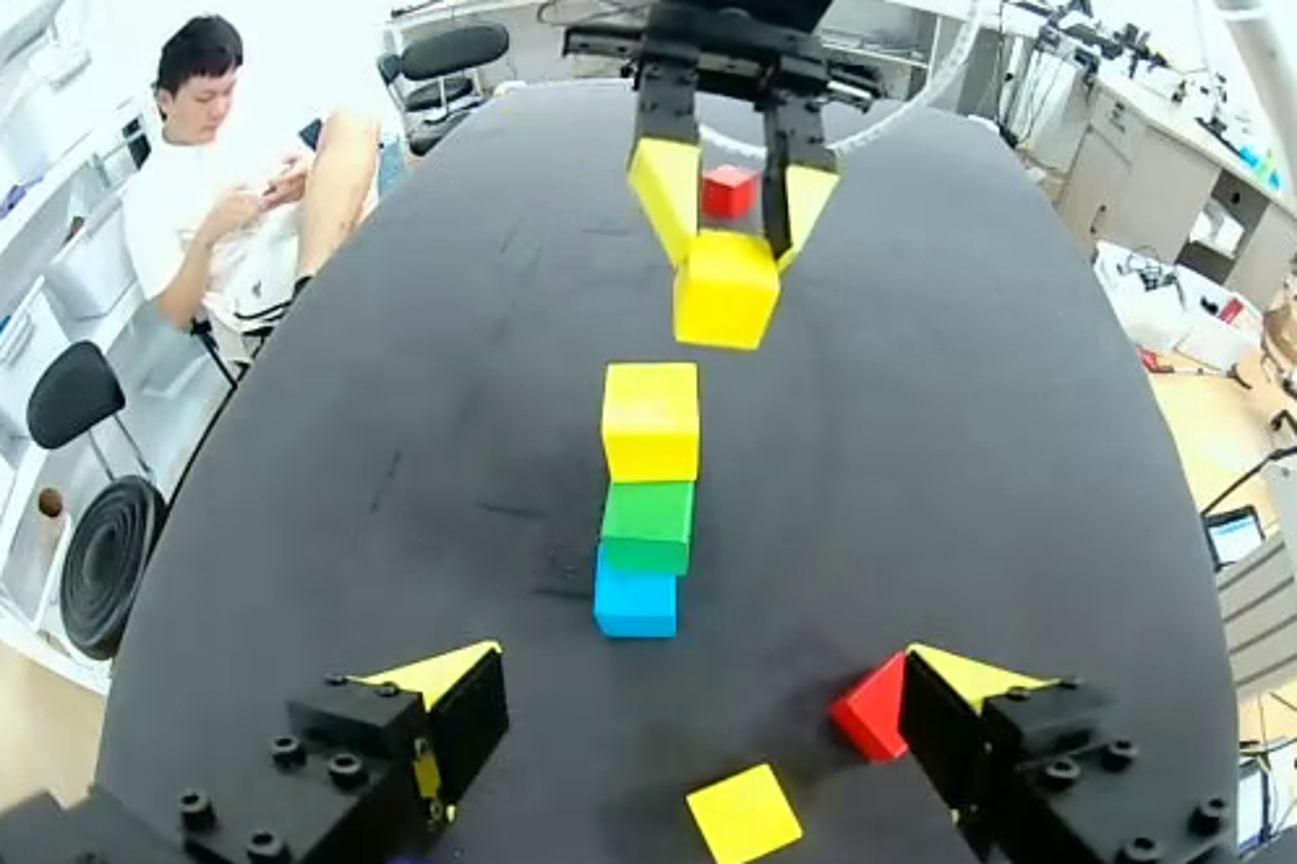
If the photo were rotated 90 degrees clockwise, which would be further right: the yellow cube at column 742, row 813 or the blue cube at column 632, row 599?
the blue cube
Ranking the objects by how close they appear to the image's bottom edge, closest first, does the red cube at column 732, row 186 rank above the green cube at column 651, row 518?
no
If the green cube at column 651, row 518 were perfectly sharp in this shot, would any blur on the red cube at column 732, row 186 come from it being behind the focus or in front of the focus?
behind the focus
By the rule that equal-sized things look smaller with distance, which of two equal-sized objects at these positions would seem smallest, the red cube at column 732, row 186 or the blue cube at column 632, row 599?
the red cube
